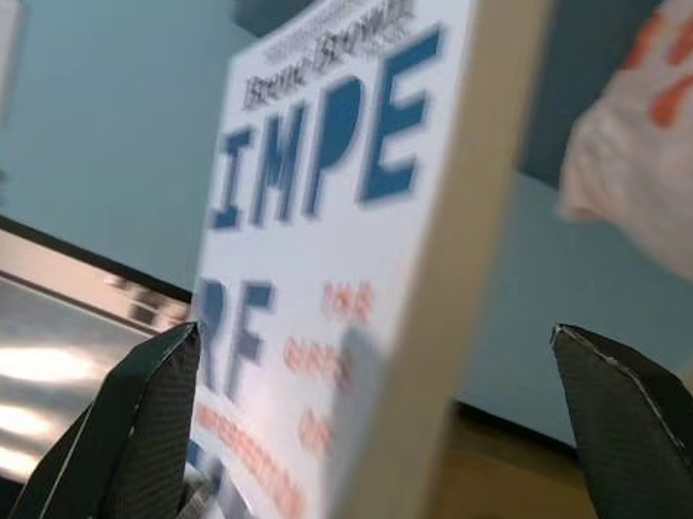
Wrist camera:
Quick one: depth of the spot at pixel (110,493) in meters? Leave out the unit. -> 0.067
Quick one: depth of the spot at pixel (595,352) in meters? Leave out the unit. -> 0.096
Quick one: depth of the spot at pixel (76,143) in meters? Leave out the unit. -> 0.809
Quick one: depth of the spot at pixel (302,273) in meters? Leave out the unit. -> 0.157
